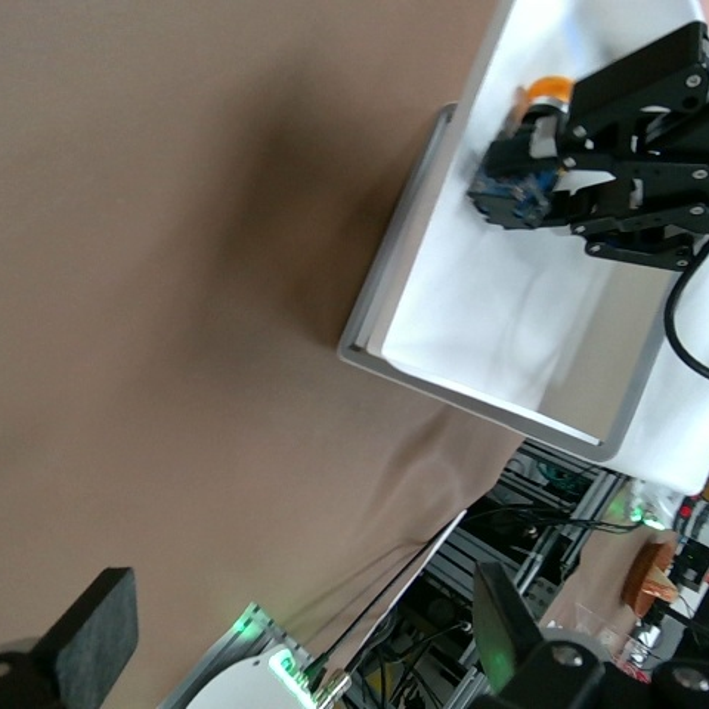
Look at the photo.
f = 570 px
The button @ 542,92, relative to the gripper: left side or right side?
right
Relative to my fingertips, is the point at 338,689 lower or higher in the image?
lower
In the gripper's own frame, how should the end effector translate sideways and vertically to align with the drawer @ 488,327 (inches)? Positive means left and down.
(-4.1, -2.6)
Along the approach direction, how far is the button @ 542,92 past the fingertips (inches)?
7.0
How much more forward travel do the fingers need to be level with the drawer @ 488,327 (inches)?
8.6
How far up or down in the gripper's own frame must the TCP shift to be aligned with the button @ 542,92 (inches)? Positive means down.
-7.9
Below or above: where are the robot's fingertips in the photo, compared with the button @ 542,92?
below
